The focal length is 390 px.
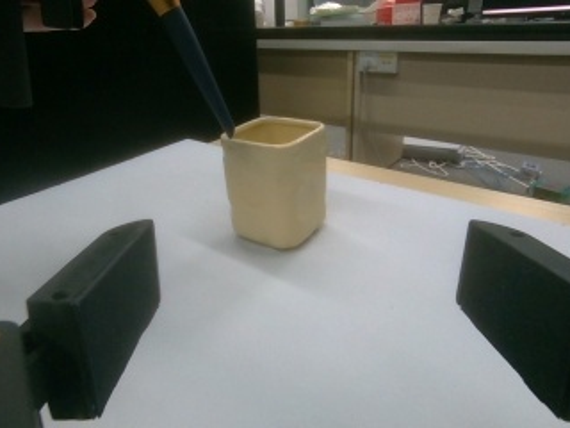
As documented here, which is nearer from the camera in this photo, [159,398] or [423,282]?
[159,398]

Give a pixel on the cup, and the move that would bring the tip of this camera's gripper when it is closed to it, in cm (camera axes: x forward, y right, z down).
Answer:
(278,184), offset (22.6, -1.1, -3.4)

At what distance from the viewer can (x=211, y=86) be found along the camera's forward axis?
288 millimetres

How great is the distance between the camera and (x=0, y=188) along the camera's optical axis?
0.622 meters

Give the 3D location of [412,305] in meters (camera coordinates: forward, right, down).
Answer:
(0.303, 0.099, 0.071)

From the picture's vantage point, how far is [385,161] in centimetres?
206.8

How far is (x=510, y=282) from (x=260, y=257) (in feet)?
0.972

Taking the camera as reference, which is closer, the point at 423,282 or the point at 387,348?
the point at 387,348

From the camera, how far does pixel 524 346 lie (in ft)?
0.267

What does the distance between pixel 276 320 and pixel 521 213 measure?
338 mm

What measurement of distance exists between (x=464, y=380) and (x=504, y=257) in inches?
7.56

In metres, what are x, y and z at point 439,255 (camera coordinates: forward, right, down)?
(0.360, 0.142, 0.039)

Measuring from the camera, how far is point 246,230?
387 millimetres

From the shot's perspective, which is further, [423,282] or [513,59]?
[513,59]

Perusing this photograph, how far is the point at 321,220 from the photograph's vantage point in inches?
15.67

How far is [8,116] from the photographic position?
1.996 feet

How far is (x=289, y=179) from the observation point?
0.339 metres

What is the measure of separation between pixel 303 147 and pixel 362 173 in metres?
0.266
